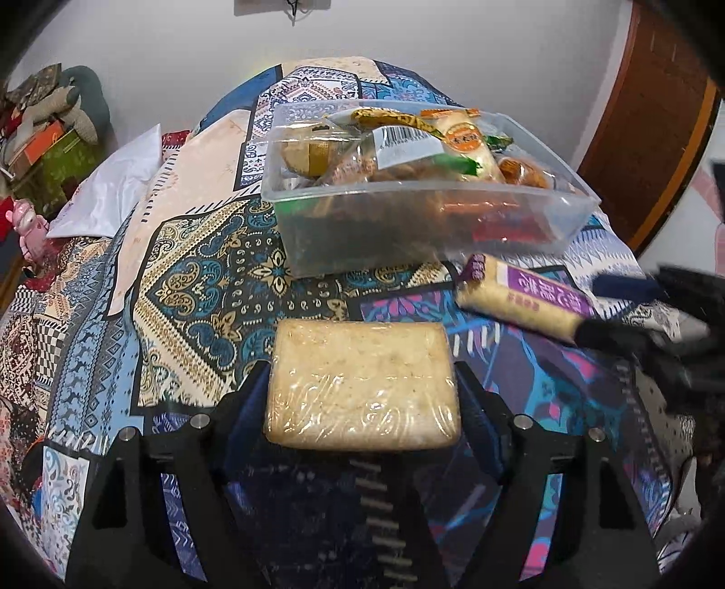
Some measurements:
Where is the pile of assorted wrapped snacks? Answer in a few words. In the clear plastic container
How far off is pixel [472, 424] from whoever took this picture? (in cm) About 8.4 centimeters.
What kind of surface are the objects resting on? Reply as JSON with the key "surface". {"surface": "fabric"}
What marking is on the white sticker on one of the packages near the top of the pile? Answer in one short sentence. The white sticker has a barcode on it.
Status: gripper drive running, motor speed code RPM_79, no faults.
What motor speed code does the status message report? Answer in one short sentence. The reported motor speed code is RPM_79.
